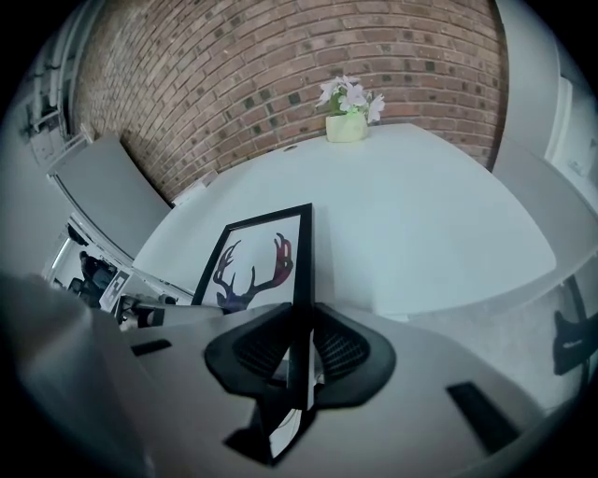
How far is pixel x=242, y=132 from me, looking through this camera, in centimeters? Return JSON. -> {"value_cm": 52}
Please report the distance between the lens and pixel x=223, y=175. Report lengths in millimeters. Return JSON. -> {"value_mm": 587}
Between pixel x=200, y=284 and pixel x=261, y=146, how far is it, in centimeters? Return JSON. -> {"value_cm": 63}
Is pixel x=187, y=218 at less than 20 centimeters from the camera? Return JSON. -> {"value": false}
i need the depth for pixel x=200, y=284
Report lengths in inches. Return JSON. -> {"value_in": 6}
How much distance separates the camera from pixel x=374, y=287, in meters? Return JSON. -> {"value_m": 0.11}
